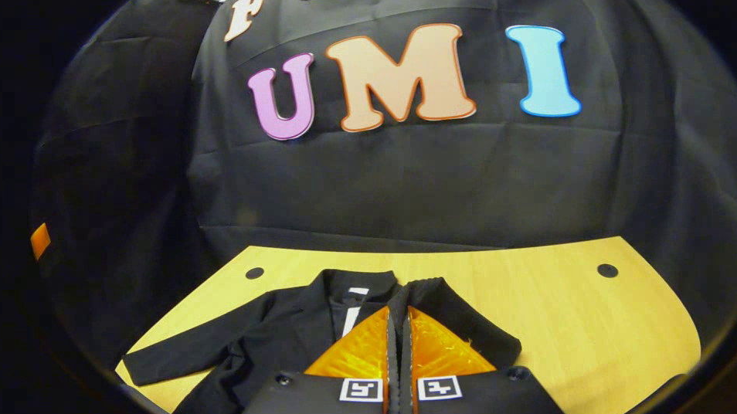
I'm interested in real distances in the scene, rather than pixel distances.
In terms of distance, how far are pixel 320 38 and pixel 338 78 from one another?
0.186m

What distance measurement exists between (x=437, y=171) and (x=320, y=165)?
0.355 metres

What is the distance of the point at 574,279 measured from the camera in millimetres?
366

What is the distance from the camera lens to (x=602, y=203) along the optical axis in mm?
483

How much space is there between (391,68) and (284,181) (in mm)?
531

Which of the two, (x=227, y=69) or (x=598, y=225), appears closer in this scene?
(x=598, y=225)

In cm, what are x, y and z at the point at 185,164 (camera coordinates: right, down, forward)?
(-85.5, -23.4, 94.1)

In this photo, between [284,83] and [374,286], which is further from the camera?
[284,83]

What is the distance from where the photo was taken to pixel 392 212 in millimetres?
740

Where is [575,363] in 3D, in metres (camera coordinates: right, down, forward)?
(0.286, 0.249, 0.196)

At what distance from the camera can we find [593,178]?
0.479 meters

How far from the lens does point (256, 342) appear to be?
0.352 m

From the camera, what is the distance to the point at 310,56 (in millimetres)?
645

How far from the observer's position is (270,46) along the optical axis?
67.4 centimetres

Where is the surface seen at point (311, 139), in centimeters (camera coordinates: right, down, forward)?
(-17.8, -23.8, 75.2)

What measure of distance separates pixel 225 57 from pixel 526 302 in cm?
132.2

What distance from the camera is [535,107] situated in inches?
19.40

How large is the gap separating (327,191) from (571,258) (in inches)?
28.07

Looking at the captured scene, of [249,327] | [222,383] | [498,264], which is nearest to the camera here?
[222,383]

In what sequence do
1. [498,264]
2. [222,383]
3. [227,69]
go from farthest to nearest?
[227,69], [498,264], [222,383]

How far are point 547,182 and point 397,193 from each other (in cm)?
41.8

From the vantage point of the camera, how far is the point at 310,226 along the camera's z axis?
0.864m

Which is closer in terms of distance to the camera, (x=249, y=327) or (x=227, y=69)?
(x=249, y=327)
